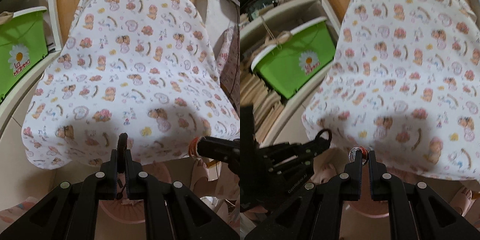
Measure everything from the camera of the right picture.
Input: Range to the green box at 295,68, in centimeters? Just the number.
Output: 42.0
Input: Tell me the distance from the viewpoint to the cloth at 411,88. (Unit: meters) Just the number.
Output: 0.242
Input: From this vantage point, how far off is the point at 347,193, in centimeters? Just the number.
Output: 6.3
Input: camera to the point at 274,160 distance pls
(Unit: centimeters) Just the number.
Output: 13.0
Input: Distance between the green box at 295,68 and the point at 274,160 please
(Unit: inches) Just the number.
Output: 17.6
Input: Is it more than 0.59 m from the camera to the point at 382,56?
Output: No.
